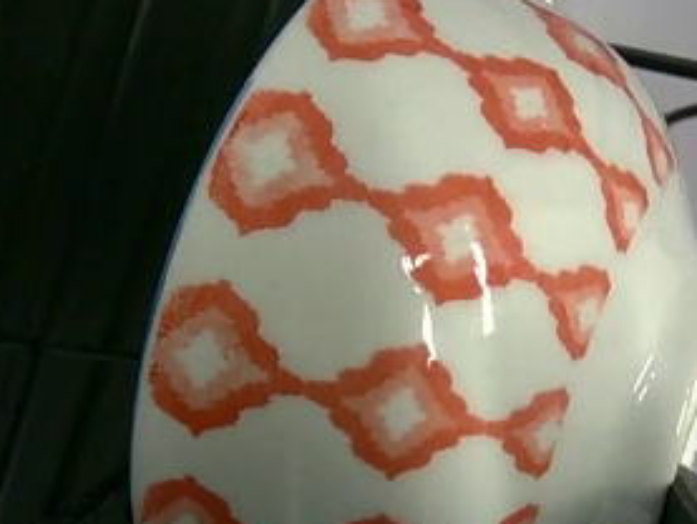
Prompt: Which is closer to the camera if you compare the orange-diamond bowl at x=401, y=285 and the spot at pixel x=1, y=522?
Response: The orange-diamond bowl at x=401, y=285

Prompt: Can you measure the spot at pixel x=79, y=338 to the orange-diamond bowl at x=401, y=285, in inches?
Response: 5.3 in

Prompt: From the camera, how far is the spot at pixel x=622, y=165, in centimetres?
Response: 12.1 cm

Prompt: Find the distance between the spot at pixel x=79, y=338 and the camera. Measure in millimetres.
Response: 223 mm

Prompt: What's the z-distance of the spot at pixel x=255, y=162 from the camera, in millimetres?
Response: 111 mm

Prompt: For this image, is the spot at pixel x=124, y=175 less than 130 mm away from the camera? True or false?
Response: False

